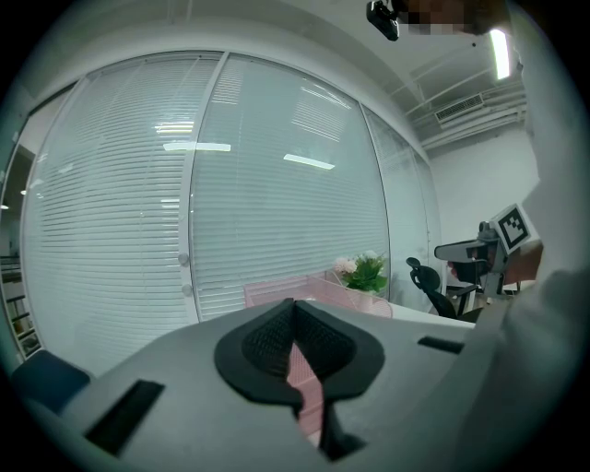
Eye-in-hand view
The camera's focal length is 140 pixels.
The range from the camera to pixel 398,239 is 36.2 inches.
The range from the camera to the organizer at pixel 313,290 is 17.7 inches.
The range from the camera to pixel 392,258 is 33.4 inches.
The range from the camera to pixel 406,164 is 47.6 inches.
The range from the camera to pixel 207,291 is 15.0 inches.
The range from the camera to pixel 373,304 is 10.0 inches.
